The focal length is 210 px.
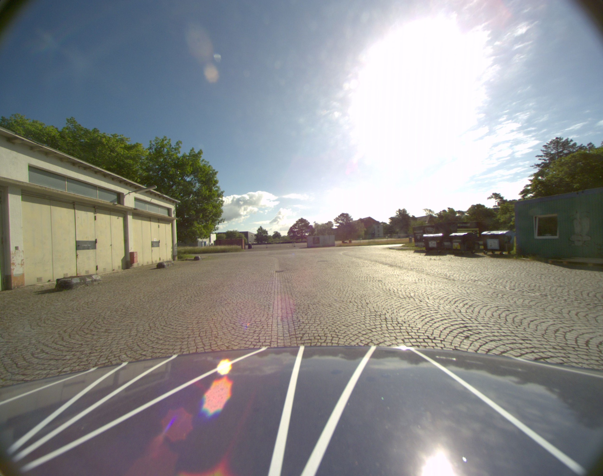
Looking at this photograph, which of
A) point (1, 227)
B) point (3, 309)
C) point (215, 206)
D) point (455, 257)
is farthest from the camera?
point (215, 206)

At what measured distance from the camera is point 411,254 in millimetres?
16918

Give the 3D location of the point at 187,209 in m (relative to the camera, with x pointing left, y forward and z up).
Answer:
(11.92, 21.98, 3.20)

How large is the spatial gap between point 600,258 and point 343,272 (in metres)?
10.3

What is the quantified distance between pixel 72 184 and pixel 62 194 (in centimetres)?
94

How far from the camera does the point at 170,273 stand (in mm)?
11724

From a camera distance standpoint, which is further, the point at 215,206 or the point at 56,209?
the point at 215,206

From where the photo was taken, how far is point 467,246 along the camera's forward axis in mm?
13976

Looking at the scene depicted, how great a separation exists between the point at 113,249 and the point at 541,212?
23.1 m

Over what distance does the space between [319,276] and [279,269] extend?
440 cm

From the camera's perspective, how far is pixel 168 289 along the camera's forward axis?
794 centimetres

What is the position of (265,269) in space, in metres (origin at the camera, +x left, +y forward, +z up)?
(2.26, 12.97, -1.80)

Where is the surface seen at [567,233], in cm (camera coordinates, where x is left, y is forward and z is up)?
(-1200, 960, 31)

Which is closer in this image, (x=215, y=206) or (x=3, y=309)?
(x=3, y=309)

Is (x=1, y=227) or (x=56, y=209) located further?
(x=56, y=209)

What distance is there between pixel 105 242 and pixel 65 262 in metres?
2.42

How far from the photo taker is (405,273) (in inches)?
366

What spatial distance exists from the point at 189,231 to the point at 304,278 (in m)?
17.3

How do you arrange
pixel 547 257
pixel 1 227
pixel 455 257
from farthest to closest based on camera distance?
pixel 455 257
pixel 547 257
pixel 1 227

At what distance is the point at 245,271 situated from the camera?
12.1 metres

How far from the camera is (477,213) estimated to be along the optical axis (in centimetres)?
7558

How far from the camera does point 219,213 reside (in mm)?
27792

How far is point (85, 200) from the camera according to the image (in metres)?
10.3
